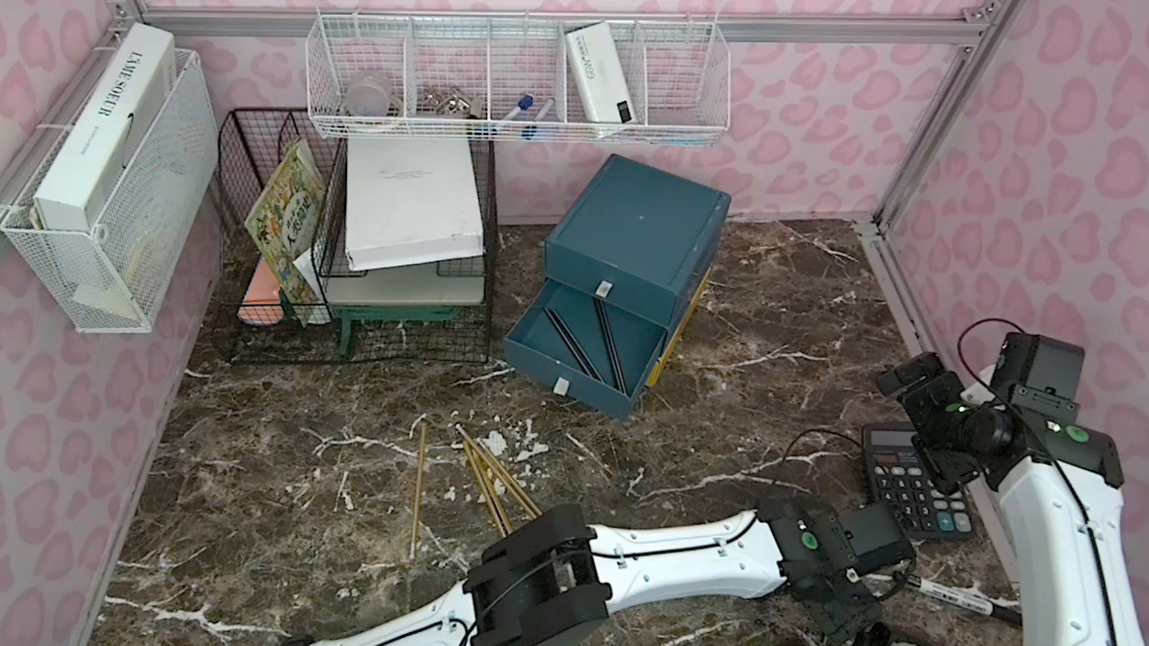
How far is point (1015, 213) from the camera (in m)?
0.96
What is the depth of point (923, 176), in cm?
115.8
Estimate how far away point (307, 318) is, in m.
1.08
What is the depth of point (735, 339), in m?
1.07
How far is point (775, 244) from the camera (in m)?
1.20
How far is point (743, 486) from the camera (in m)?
0.91
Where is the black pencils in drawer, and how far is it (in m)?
(579, 356), 0.951 m
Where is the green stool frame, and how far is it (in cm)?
(345, 315), 97.7 cm
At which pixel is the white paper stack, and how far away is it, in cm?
(412, 205), 90.7 cm
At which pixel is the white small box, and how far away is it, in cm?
(593, 48), 92.6 cm
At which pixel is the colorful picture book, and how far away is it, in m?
(283, 223), 1.000 m
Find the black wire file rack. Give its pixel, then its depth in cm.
(333, 248), 94.9 cm
